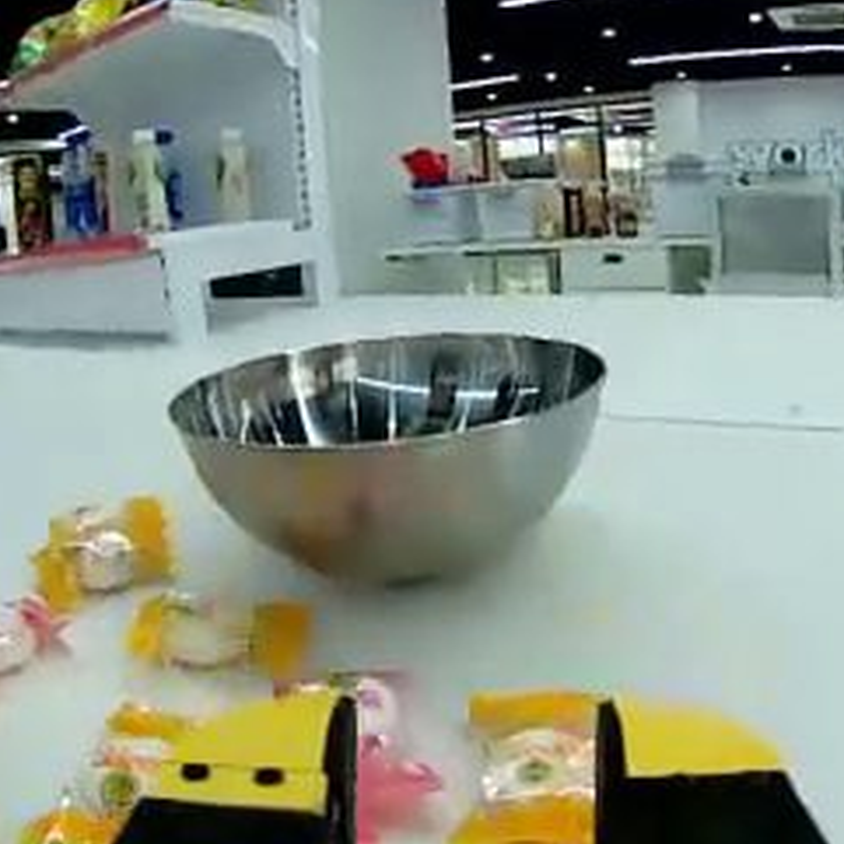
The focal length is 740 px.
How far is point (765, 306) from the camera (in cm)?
96.1
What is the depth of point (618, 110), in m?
5.810
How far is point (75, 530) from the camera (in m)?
0.355
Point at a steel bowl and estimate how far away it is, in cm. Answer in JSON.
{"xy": [390, 457], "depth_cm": 24.4}
